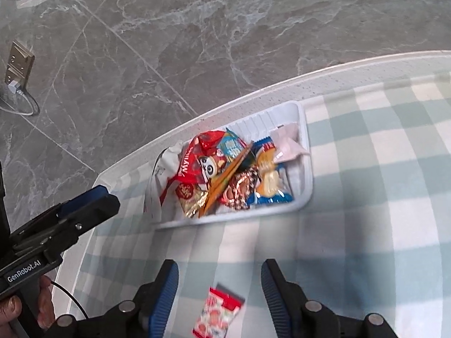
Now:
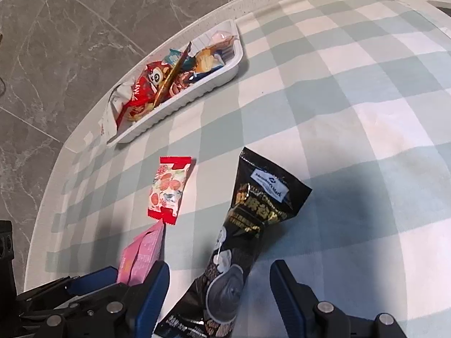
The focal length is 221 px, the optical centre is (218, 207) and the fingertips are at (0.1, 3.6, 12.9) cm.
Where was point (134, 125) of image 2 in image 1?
[181, 218]
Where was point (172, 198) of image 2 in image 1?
[218, 334]
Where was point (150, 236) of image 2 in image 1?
out of view
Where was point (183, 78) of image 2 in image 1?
[240, 181]
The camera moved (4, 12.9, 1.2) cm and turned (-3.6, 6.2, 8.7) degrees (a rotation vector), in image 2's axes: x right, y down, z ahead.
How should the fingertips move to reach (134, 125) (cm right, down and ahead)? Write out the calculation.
Match in image 1: (181, 218)
Lens distortion: too large to triangulate
Depth by eye ≈ 28.6 cm
Right of the camera ≈ -12.0 cm
Down from the camera ≈ -11.9 cm
Offset = (right, down, depth) - fingertips = (-12.0, -11.9, 28.6) - (0.1, 3.6, 12.9) = (-12.1, -15.5, 15.7) cm
Would closing now pinch that exact spot? no
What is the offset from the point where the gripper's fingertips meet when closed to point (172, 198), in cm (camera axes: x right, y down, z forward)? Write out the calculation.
Match in image 1: (218, 334)
Lens distortion: too large to triangulate
Depth by eye ≈ 20.0 cm
Right of the camera = (x - centre x) × depth / focal length = (172 - 218) × 20.0 / 221 = -4.2 cm
Down from the camera = (y - centre y) × depth / focal length = (198 - 207) × 20.0 / 221 = -0.8 cm
Offset = (right, down, depth) - fingertips = (-4.2, -0.8, 20.0) - (0.1, 3.6, 12.9) = (-4.3, -4.4, 7.1) cm
Would closing now pinch that exact spot? no
